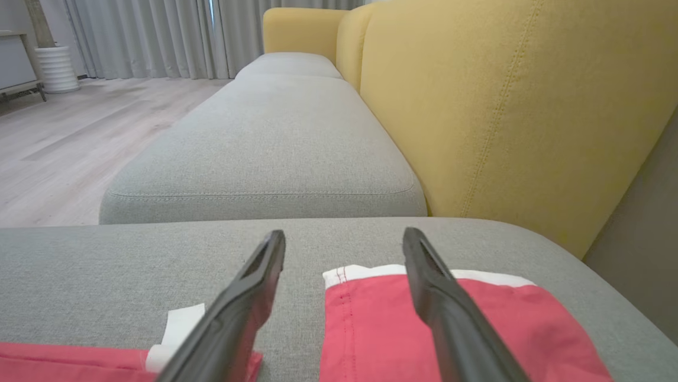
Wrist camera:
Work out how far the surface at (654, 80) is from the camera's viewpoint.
approx. 365 mm
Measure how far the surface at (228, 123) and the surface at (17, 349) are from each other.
approx. 540 mm
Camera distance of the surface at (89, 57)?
approx. 3055 mm
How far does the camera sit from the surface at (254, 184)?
approx. 463 mm
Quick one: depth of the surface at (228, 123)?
approx. 639 mm
